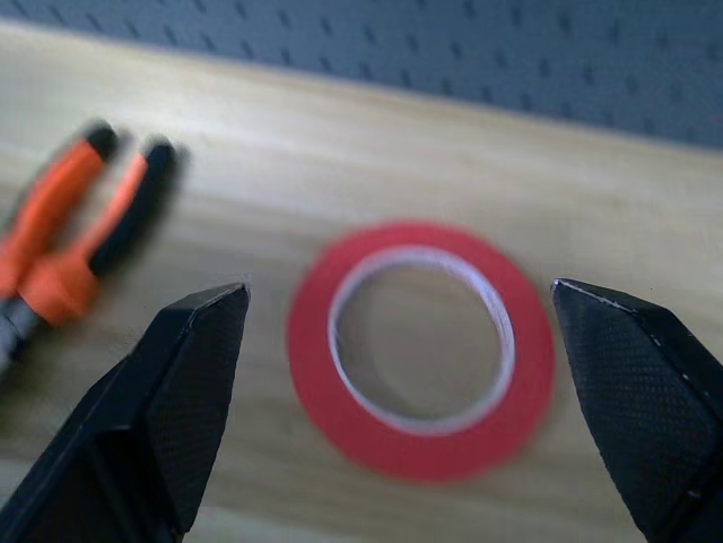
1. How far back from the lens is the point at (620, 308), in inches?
3.1 in
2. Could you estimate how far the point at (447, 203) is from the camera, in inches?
9.2 in
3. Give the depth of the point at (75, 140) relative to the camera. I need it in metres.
0.240 m
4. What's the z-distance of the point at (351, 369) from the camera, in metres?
0.188 m
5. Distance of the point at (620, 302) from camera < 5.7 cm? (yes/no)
no
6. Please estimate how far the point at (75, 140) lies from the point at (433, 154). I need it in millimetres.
197 mm
